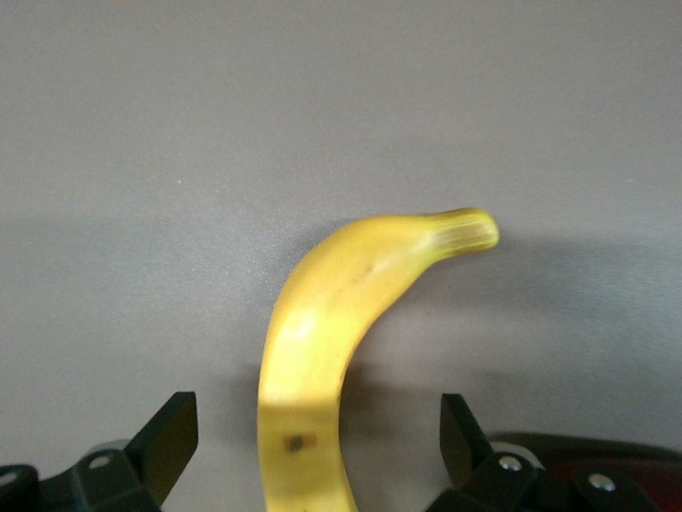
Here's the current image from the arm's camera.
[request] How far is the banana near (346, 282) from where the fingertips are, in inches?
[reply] 2.2in from the fingertips.
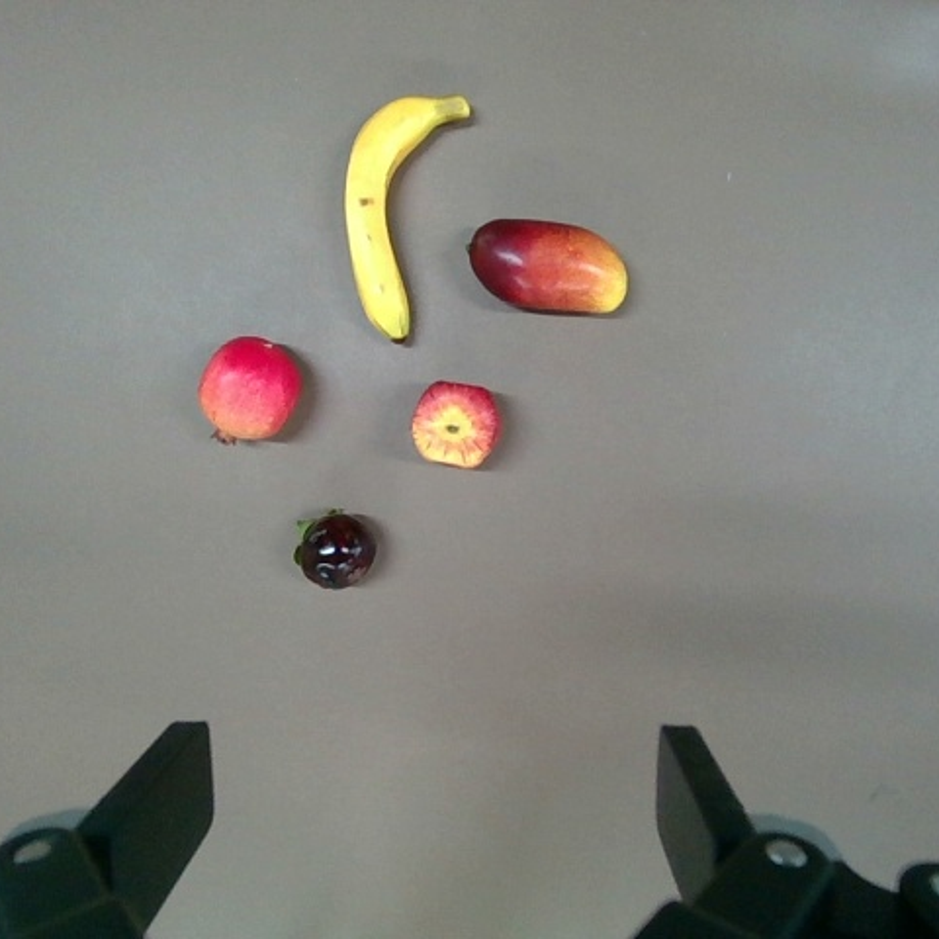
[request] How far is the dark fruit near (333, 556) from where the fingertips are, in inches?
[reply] 17.4in from the fingertips.
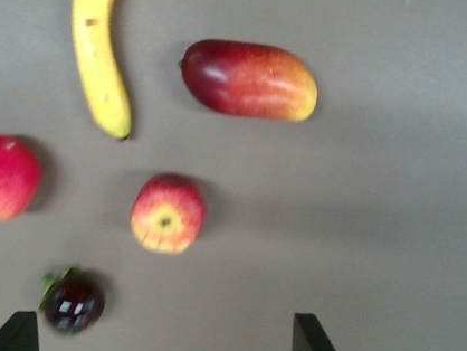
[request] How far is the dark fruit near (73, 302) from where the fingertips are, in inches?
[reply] 11.1in from the fingertips.
